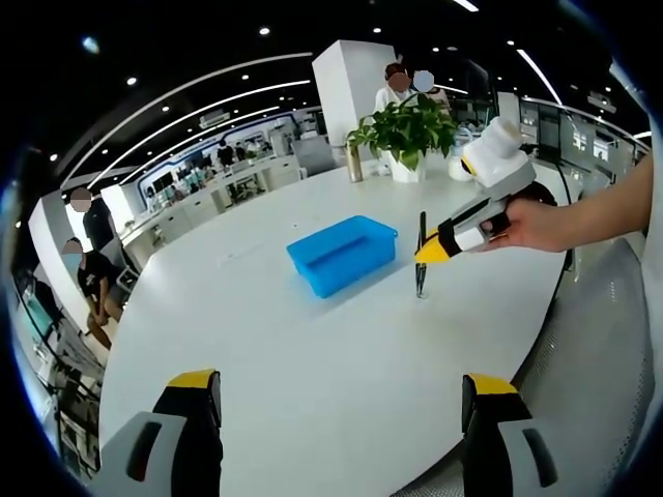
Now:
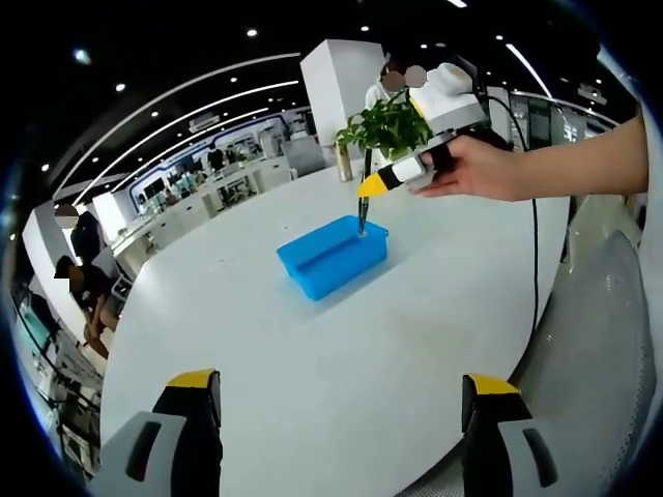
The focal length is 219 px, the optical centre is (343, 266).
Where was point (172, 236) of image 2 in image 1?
[180, 230]
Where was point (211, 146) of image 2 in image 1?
[221, 143]
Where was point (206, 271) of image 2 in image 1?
[214, 266]
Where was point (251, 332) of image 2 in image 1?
[258, 327]
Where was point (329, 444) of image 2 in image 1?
[332, 440]
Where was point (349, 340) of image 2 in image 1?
[356, 337]
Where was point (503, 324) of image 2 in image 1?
[508, 327]
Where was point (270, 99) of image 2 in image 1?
[281, 98]
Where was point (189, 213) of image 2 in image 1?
[197, 208]
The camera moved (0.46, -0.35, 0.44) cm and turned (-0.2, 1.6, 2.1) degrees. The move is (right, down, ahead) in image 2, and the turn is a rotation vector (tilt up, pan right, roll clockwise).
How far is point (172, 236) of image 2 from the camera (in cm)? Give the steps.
Match in image 1: (180, 230)
Lens distortion: too large to triangulate
Depth ~ 194.9 cm
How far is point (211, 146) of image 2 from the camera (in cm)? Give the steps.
Match in image 1: (221, 143)
Lens distortion: too large to triangulate
Depth ~ 391.1 cm
